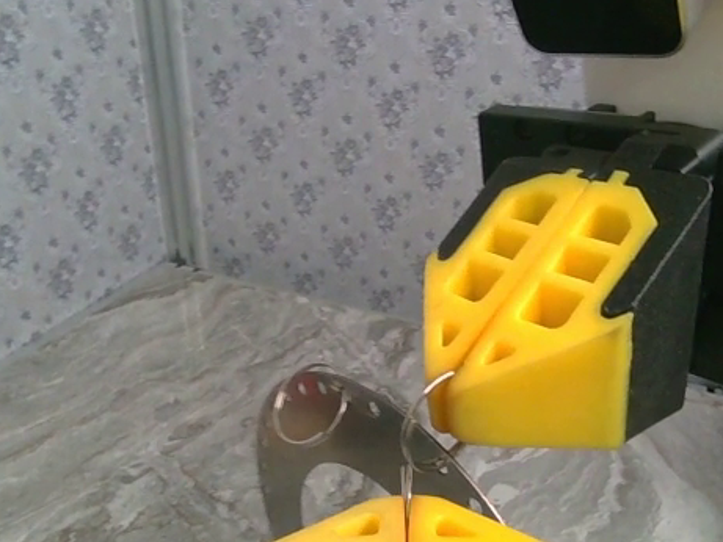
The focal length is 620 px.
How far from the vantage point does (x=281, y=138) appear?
79.9 centimetres

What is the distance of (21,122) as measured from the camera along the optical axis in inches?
25.80

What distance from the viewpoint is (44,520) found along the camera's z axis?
0.461 metres

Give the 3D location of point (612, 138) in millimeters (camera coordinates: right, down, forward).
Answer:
(64, -34, 155)

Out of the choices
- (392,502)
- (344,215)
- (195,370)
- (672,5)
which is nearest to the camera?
(392,502)

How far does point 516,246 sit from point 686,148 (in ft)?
0.142

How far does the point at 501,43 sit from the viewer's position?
0.650 m

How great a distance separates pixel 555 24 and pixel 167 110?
75.2 cm

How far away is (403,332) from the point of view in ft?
2.330

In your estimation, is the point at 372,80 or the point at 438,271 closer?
the point at 438,271

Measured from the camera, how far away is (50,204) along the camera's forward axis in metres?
0.705

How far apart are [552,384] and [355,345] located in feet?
1.869

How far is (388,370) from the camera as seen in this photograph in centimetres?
64.3

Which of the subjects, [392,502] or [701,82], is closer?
[392,502]

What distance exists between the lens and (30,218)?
2.246 feet

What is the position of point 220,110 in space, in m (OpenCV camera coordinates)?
(-0.181, -0.207, 0.817)

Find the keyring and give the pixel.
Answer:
(427, 406)

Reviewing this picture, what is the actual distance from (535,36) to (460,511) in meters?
0.120
